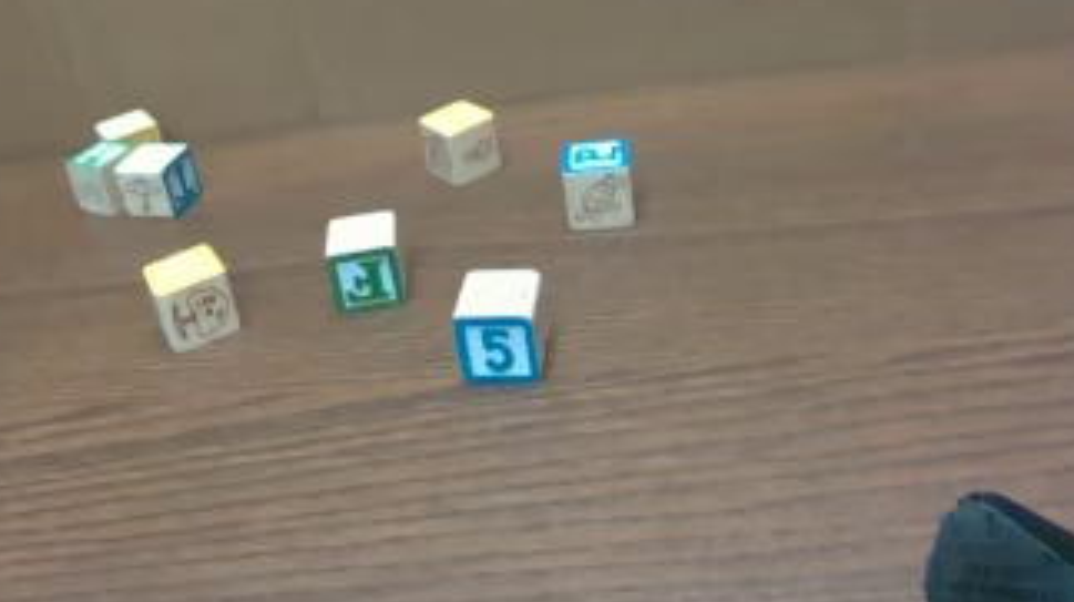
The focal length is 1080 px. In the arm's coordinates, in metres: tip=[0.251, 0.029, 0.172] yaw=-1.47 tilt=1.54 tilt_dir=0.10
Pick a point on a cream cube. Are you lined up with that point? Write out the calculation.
Cream cube: at (184, 281)
Going straight down, the gripper lands: below the image
Offset right in the image ≈ -0.127 m
Offset up in the image ≈ 0.311 m
Image right, in the arm's axes = (cos(yaw), sin(yaw)) = (cos(-1.47), sin(-1.47)) = (0.101, -0.995)
Image up, in the arm's axes = (-sin(yaw), cos(yaw)) = (0.995, 0.101)
Move = offset right × image right + offset up × image up = -0.127 × (0.101, -0.995) + 0.311 × (0.995, 0.101) = (0.297, 0.158) m
New position = tip + move = (0.251, 0.029) + (0.297, 0.158) = (0.548, 0.187) m
Distance to move = √(0.297² + 0.158²) = 0.336 m
Lined up (within 0.02 m)? 0.336 ≥ 0.02, so no
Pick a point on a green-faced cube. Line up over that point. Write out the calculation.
Green-faced cube: at (364, 254)
Going straight down, the gripper lands: below the image
Offset right in the image ≈ -0.051 m
Offset up in the image ≈ 0.317 m
Image right, in the arm's axes = (cos(yaw), sin(yaw)) = (cos(-1.47), sin(-1.47)) = (0.101, -0.995)
Image up, in the arm's axes = (-sin(yaw), cos(yaw)) = (0.995, 0.101)
Move = offset right × image right + offset up × image up = -0.051 × (0.101, -0.995) + 0.317 × (0.995, 0.101) = (0.310, 0.083) m
New position = tip + move = (0.251, 0.029) + (0.310, 0.083) = (0.561, 0.112) m
Distance to move = √(0.310² + 0.083²) = 0.321 m
Lined up to begin with (within 0.02 m)? 0.321 ≥ 0.02, so no
